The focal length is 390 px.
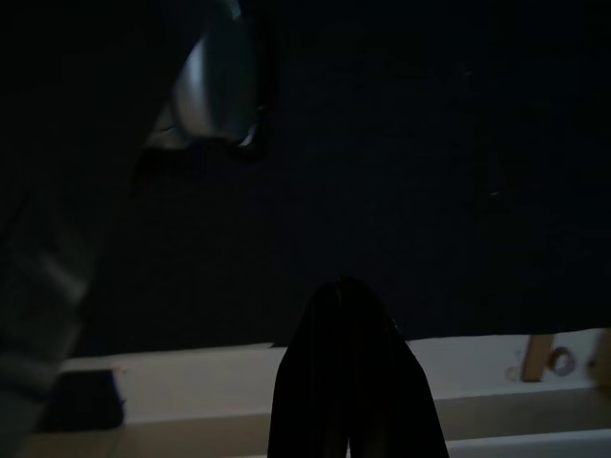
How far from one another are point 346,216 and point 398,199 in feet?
0.280

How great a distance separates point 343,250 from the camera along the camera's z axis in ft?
2.046

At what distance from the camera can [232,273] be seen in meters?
0.632

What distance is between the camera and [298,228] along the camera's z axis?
2.001 feet

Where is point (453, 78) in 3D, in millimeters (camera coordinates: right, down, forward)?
(212, -206, 551)

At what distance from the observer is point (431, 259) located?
24.95 inches

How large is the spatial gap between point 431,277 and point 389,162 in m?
0.208

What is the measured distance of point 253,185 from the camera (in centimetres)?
58.6

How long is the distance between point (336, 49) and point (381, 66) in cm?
6.7

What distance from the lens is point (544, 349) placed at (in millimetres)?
685

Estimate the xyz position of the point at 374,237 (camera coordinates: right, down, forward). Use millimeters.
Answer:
(110, 23, 619)

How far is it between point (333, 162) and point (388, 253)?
17.4cm

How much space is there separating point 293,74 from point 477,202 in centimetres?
34.5

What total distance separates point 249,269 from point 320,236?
0.128 m

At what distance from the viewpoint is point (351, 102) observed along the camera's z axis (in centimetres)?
55.4

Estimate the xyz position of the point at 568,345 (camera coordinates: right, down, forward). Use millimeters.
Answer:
(469, 221, 685)

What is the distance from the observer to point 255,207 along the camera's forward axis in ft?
1.959

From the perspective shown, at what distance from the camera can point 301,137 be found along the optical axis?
0.567 metres
